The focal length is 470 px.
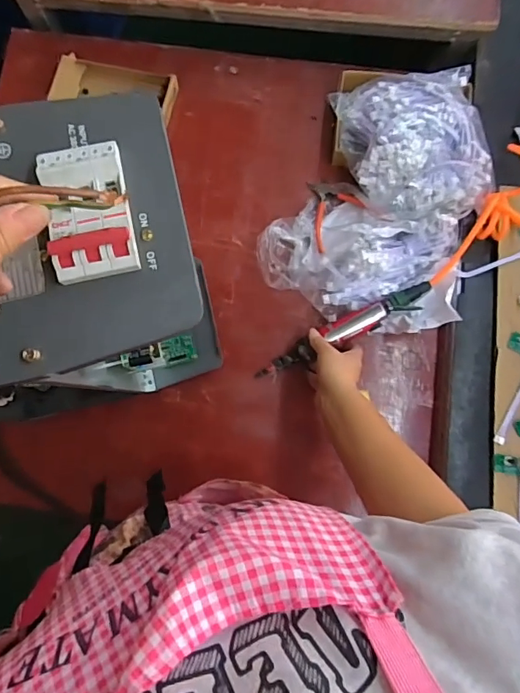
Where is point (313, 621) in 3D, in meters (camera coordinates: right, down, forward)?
(0.027, 0.139, 0.246)

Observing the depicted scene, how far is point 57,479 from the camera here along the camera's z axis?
2.292ft

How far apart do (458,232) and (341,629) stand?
2.041ft

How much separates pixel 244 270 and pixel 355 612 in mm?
582

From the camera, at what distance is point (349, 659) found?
0.23 m

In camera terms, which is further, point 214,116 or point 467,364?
point 214,116

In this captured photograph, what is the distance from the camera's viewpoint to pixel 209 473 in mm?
726

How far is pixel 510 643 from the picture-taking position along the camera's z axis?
21.6 cm

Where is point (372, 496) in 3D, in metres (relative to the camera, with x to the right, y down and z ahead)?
(0.122, 0.162, 0.526)

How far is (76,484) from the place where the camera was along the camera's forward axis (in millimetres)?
704

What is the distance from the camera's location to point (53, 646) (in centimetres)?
26.5

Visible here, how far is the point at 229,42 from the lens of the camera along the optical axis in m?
1.14

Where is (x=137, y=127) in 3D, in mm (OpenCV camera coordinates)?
(-89, -159, 332)

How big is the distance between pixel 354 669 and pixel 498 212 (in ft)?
2.02

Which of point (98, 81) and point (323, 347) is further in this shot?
point (98, 81)

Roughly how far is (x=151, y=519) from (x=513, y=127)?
2.515 feet

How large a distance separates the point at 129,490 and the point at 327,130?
65.6 cm

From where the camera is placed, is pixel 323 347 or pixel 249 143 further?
pixel 249 143

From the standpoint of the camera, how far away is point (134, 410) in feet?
2.37

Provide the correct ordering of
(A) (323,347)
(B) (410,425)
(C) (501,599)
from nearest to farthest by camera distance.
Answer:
(C) (501,599), (A) (323,347), (B) (410,425)

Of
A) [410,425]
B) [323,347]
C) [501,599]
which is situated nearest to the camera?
[501,599]

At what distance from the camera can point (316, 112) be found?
0.78m

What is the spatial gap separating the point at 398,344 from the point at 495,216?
0.762 feet
